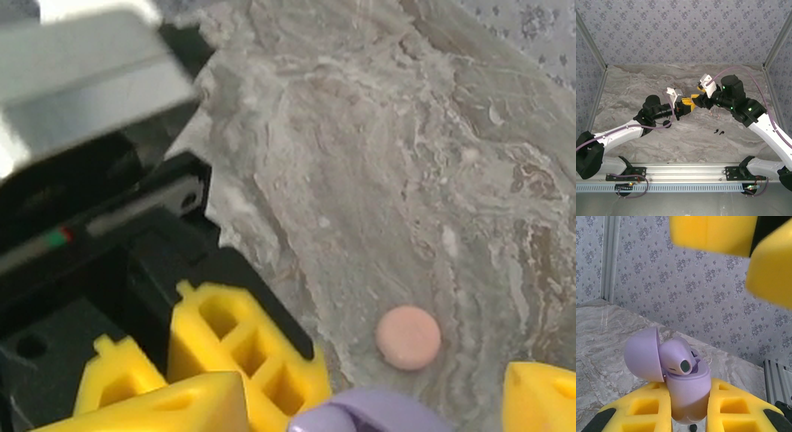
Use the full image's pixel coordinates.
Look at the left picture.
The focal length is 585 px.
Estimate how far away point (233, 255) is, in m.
0.16
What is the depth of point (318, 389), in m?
0.15
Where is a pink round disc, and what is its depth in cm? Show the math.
Pixel: (409, 337)
Edge pixels: (376, 338), (441, 338)
Apparent size = 441 - 376 = 65 px
Real size ≈ 4.9 cm
Depth = focal length × real size / apparent size = 585 × 4.9 / 65 = 44.1 cm
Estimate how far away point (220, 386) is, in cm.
8.3
